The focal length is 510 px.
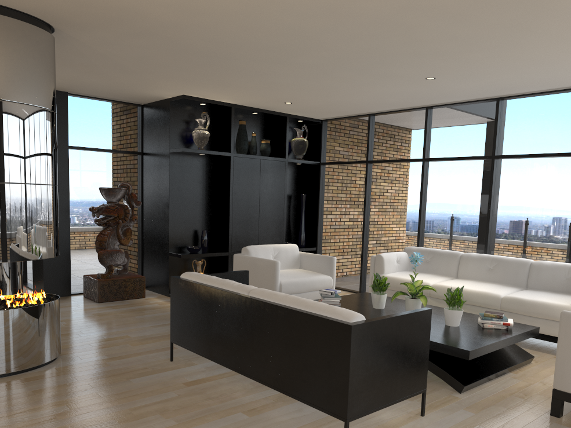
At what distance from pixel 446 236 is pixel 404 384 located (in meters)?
4.00

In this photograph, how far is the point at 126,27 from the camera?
4180 mm

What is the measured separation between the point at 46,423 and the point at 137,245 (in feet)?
15.7

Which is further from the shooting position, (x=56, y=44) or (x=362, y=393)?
(x=56, y=44)

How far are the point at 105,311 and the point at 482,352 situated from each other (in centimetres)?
433

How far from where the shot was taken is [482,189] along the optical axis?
6.51m

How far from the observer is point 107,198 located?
6.88 meters

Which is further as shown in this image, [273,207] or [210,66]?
[273,207]

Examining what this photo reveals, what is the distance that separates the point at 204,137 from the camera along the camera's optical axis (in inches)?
281

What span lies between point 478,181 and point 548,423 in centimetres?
376

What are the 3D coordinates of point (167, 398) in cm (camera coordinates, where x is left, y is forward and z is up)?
(84, 353, -131)

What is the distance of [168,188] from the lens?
713 cm

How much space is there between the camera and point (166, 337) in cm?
508

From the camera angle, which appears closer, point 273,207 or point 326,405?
point 326,405

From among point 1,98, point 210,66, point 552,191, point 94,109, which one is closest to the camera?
point 1,98

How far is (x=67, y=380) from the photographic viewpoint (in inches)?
150

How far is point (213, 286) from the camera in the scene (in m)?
3.91

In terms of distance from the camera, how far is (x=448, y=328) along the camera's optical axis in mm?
4457

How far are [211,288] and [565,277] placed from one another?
152 inches

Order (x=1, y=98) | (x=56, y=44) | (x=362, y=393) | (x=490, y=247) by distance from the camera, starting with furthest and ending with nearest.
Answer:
(x=490, y=247), (x=56, y=44), (x=1, y=98), (x=362, y=393)

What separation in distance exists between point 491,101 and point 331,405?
4.87 m

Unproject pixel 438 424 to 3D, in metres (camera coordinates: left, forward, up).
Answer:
(-1.00, 3.25, -1.38)

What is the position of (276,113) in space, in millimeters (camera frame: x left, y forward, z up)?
(140, 7879, 1508)
